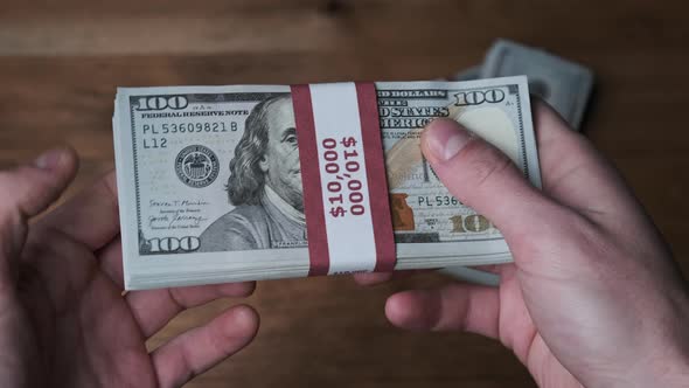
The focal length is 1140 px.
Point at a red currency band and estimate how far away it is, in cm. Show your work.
Location: (315, 179)
Edges: (329, 85), (355, 270)
Size in pixels = sqrt((355 - 329)^2 + (270 - 85)^2) = 187 px
True size: about 7.0 cm
Distance from the camera = focal length * true size / size in pixels = 1140 * 7.0 / 187 = 42.7 cm
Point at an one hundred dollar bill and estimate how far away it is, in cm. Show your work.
Location: (253, 179)
Edges: (120, 193), (534, 158)
Size in pixels = sqrt((534 - 120)^2 + (193 - 158)^2) = 415 px
True size: about 15.5 cm
Distance from the camera = focal length * true size / size in pixels = 1140 * 15.5 / 415 = 42.6 cm
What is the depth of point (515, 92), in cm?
44.1
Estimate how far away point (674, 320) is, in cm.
39.9
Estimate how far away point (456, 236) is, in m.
0.431
